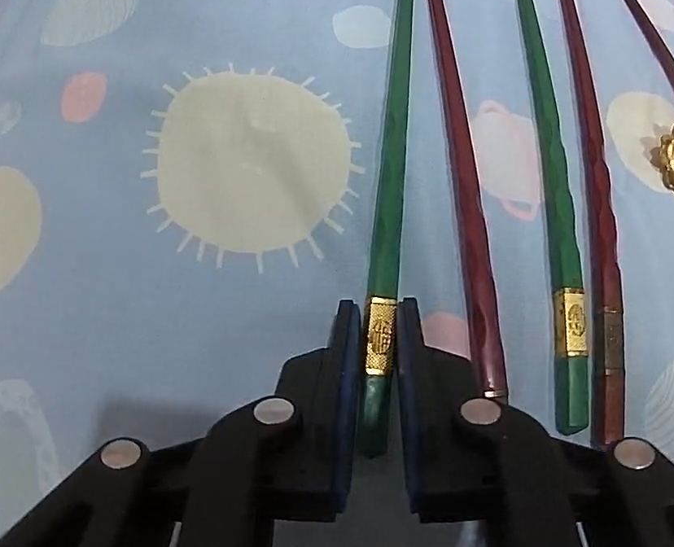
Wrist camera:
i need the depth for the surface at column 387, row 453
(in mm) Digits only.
118
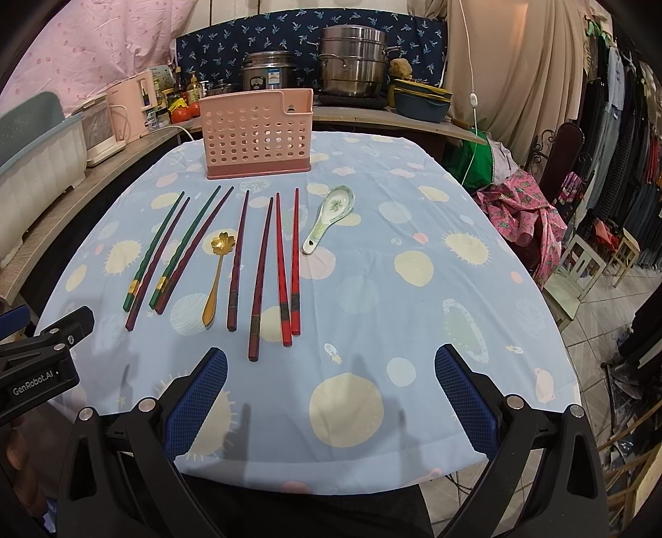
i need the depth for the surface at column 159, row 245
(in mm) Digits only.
273
